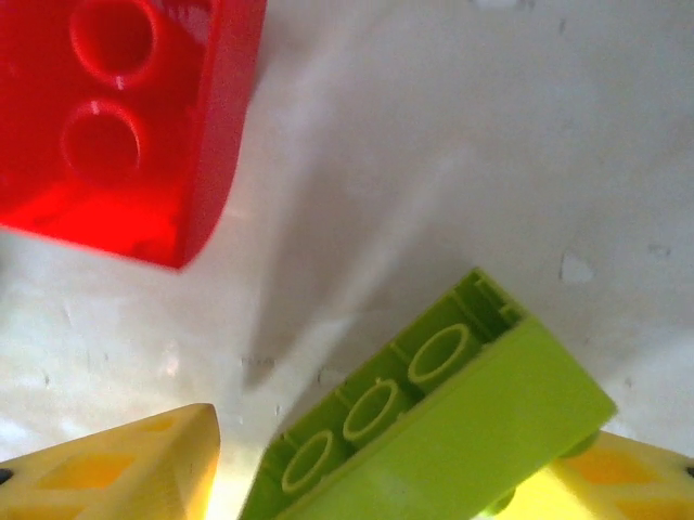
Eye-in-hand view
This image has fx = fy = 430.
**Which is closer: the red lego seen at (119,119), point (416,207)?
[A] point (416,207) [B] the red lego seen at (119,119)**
[B] the red lego seen at (119,119)

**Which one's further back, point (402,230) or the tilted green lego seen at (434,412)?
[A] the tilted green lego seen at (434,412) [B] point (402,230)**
[B] point (402,230)

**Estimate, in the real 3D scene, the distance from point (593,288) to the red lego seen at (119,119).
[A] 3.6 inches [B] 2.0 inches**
[A] 3.6 inches

